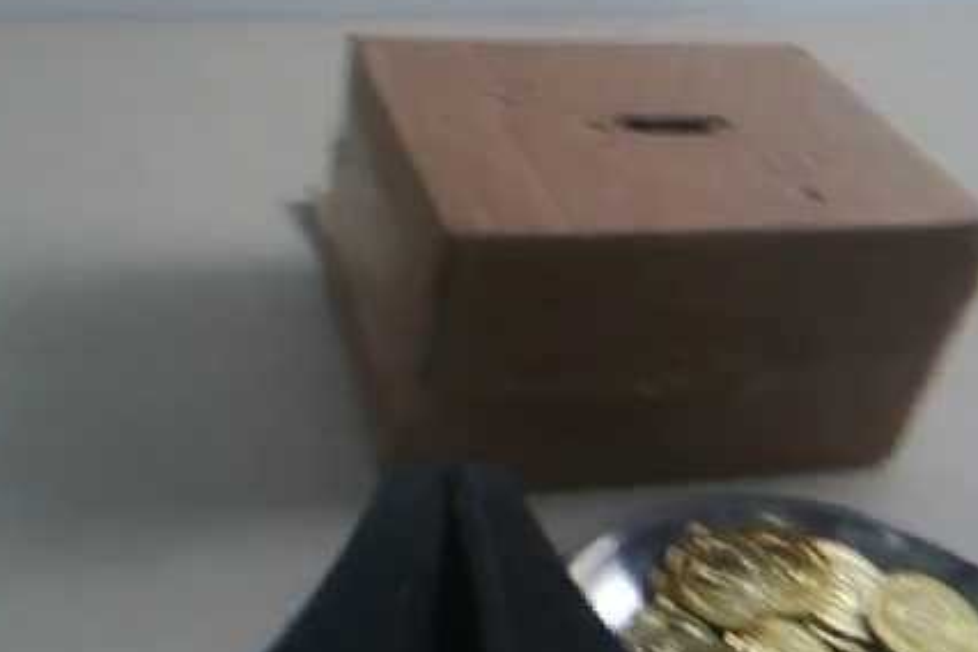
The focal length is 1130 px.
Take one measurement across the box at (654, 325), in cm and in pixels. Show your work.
Physical span ≈ 16.7 cm
Edge pixels: (652, 478), (659, 46)
Apparent span = √((659 - 652)² + (478 - 46)²) = 432 px
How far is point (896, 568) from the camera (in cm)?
36.5
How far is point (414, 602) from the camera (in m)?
0.088
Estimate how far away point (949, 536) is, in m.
0.396
